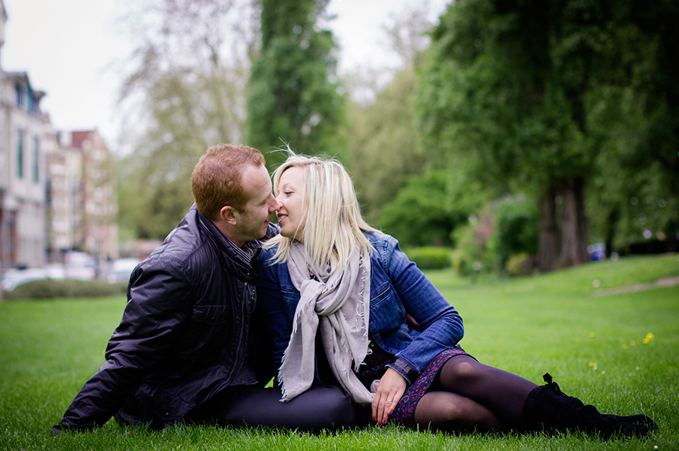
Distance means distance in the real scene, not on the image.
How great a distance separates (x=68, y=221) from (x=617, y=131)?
6246 cm

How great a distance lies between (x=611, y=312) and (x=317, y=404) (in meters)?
9.41

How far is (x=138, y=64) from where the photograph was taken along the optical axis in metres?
25.4

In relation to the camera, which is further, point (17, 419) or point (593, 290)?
point (593, 290)

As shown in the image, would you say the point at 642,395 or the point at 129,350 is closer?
the point at 129,350

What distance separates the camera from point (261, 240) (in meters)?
3.61

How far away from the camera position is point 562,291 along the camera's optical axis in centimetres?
1614

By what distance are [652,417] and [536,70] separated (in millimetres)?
17546

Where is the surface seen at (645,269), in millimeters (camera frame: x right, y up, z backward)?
(8863, -1260, -16516)

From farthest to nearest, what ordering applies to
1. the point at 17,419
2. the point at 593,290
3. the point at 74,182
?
the point at 74,182, the point at 593,290, the point at 17,419

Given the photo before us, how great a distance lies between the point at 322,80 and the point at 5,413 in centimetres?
2116

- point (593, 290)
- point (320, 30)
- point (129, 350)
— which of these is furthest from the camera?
point (320, 30)

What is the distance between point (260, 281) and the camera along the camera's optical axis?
11.2ft

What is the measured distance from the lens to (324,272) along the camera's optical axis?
3252 mm

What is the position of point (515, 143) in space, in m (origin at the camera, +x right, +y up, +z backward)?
(5.67, 2.64, -18.44)

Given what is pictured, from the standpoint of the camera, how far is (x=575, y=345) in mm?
6770

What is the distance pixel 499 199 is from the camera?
87.9 ft

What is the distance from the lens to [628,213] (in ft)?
89.5

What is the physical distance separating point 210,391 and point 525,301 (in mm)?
12125

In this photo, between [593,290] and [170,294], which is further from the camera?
[593,290]

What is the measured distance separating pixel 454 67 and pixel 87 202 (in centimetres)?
6366

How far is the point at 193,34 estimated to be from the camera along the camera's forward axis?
25328mm

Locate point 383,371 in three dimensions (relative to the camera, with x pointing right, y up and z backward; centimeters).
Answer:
(25, -83, -326)
